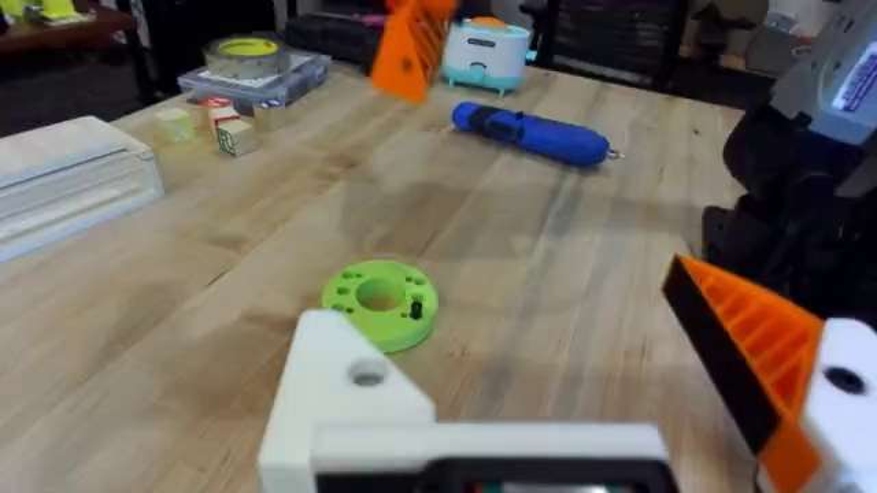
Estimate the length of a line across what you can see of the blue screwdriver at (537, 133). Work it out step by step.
Real span ≈ 4.1 cm
Opposite edges: (532, 151), (543, 118)
Apparent span = √((543 - 532)² + (151 - 118)²) = 35 px
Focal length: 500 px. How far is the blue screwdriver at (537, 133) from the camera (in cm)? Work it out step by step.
Distance = focal length · real span / apparent span = 500 · 4.1 / 35 = 58.6 cm
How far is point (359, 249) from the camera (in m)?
0.456
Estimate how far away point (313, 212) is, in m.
0.496
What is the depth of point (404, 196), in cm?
53.3
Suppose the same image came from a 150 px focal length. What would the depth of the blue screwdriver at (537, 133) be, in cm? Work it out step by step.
Distance = focal length · real span / apparent span = 150 · 4.1 / 35 = 17.6 cm
